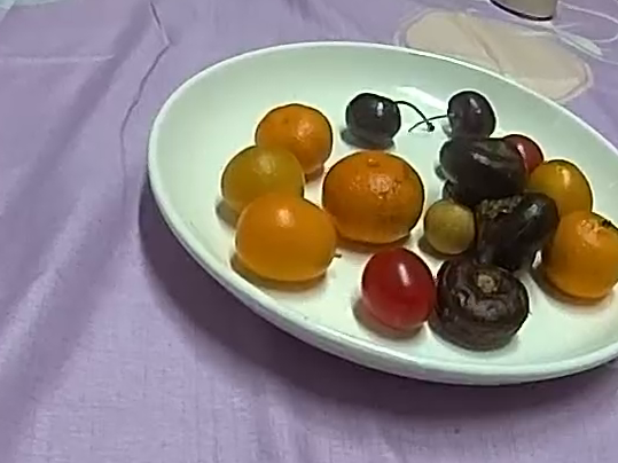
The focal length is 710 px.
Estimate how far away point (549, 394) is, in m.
0.27
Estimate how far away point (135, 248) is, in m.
0.30
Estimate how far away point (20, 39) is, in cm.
45.9
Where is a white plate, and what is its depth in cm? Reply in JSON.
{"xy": [211, 115], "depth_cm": 34.8}
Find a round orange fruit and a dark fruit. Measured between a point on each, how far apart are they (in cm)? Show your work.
Round orange fruit: at (587, 254), depth ≈ 28.7 cm
Dark fruit: at (479, 312), depth ≈ 26.7 cm
Offset in the image plane ≈ 6.2 cm
Depth offset = 28.7 − 26.7 = 2.0 cm
Total distance = √(offset in the image plane² + depth offset²) = √(6.2² + 2.0²) = 6.5 cm
